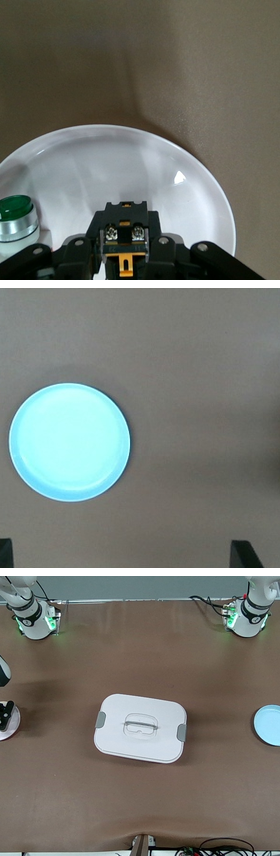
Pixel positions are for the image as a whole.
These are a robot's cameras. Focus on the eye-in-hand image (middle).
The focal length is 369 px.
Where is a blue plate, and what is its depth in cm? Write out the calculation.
Pixel: (69, 441)
Opposite edges: (8, 442), (130, 442)
Span in the image = 130 - 8 = 122 px
Actual span ≈ 18.7 cm
Distance = focal length × actual span / span in the image = 369 × 18.7 / 122 = 56.6 cm
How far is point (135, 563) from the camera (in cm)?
61.8
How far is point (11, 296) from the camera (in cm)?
55.2
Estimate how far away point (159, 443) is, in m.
0.593
